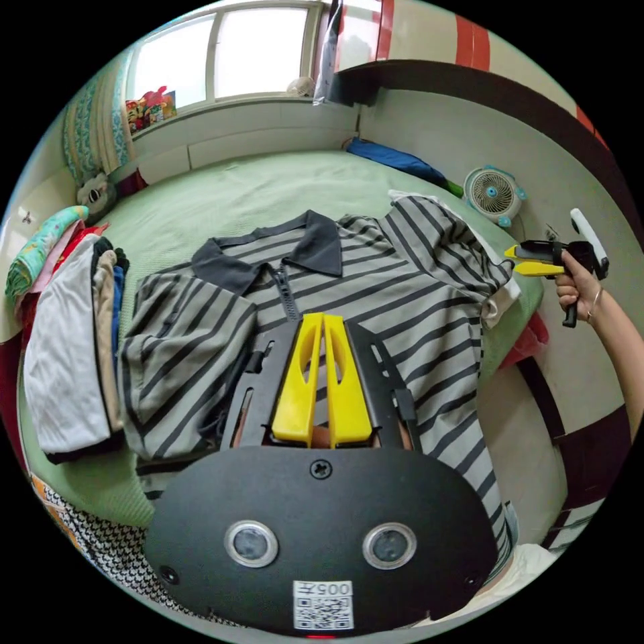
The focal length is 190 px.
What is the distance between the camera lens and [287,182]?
0.470 m

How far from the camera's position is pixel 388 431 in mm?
61

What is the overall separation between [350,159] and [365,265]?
3.091 feet

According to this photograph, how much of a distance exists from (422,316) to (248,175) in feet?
2.510

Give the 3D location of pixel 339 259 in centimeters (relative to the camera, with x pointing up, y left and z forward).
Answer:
(9.4, -1.9, 25.8)

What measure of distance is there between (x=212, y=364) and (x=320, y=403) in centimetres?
11.8

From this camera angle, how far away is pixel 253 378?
0.255 ft

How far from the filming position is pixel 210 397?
0.153m

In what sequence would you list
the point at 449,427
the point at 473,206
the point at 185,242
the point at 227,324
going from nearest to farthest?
the point at 449,427, the point at 227,324, the point at 185,242, the point at 473,206

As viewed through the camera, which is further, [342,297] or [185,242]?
[185,242]

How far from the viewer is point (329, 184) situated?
46.6 cm

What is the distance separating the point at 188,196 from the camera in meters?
0.443

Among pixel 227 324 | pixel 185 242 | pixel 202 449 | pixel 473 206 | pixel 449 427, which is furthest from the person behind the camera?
pixel 473 206

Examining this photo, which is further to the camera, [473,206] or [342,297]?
[473,206]

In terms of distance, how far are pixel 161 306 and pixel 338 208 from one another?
14.93 inches

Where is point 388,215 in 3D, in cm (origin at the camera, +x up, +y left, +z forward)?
(21.5, -12.1, 31.9)

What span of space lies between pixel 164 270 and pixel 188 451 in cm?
26.9

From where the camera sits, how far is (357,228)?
0.293 meters

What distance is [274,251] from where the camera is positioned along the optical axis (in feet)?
0.894

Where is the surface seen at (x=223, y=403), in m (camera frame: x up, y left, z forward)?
(-0.073, 0.096, 0.151)

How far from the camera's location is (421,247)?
266mm

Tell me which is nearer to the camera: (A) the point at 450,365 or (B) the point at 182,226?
(A) the point at 450,365

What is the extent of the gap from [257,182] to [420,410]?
0.707m
